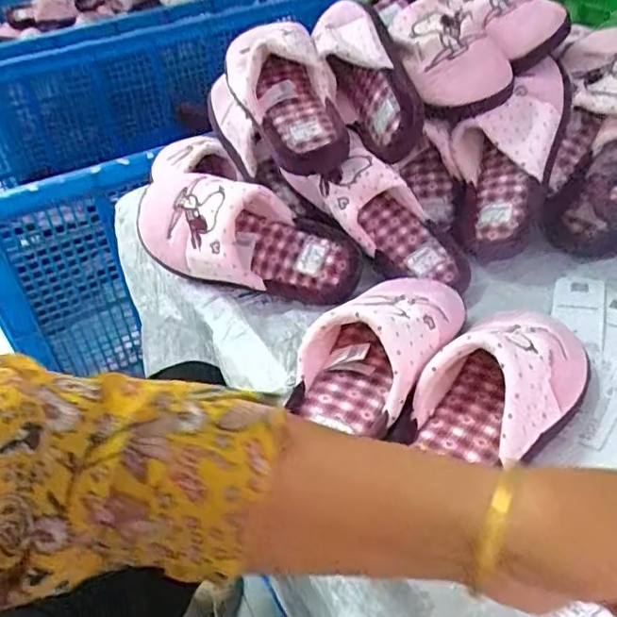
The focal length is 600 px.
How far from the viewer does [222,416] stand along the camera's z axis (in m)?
0.291

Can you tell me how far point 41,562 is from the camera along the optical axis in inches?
10.54

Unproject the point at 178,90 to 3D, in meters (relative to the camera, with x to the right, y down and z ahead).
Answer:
(-0.332, -0.558, 1.525)

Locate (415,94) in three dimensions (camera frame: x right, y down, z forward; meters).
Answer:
(0.102, -0.204, 0.569)

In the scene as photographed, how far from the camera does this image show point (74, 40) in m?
1.195

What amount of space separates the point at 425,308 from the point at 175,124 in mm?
1261

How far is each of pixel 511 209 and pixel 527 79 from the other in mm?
134

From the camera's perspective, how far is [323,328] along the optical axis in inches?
18.14

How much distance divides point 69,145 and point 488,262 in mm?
1161

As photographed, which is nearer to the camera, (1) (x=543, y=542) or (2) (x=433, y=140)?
(1) (x=543, y=542)

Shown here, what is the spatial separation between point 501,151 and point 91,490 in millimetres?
513

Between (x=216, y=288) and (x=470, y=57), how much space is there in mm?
343

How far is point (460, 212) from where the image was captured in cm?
63.5

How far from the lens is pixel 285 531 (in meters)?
0.275

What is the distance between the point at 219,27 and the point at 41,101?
0.480 m

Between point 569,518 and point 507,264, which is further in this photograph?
point 507,264

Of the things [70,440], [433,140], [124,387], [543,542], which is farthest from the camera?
[433,140]

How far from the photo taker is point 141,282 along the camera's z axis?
0.702 m

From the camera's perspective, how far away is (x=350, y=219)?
0.572 m

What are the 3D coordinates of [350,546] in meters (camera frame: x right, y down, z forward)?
(0.019, 0.109, 0.272)

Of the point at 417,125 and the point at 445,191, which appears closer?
the point at 417,125

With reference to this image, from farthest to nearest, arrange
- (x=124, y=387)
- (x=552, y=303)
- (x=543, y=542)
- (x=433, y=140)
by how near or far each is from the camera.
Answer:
(x=433, y=140) → (x=552, y=303) → (x=124, y=387) → (x=543, y=542)

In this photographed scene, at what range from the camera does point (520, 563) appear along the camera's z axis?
9.81 inches
